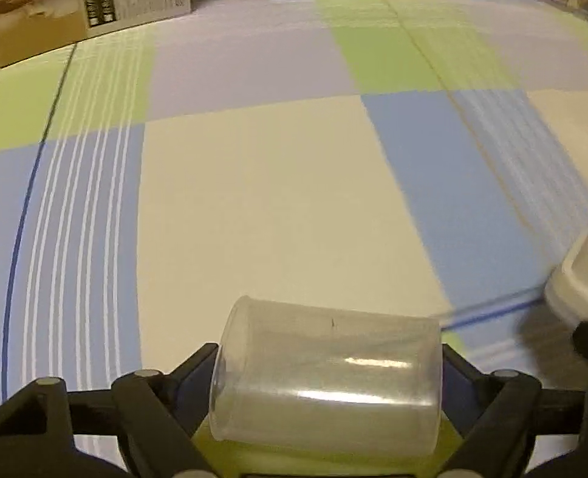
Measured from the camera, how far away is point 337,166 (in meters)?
0.255

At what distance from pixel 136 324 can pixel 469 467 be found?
164 mm

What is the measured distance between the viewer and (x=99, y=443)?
0.165 meters

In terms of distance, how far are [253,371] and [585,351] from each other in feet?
0.404

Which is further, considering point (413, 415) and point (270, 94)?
point (270, 94)

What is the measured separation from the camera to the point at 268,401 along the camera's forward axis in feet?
0.418

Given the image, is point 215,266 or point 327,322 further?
point 215,266

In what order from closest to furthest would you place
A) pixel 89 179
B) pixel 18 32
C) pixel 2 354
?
pixel 2 354, pixel 89 179, pixel 18 32

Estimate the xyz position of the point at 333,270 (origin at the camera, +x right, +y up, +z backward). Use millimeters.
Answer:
(19, -15, -215)

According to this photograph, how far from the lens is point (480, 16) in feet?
1.296

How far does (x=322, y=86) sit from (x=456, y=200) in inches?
4.79

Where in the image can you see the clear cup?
(327, 384)

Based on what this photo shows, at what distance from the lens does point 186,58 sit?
12.29 inches

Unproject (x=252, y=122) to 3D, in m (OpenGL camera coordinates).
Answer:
(-0.026, 0.071, -0.273)

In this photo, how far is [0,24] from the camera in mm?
272

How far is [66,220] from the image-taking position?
0.223 m

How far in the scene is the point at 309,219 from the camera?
0.760 feet

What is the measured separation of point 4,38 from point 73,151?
14.8 centimetres
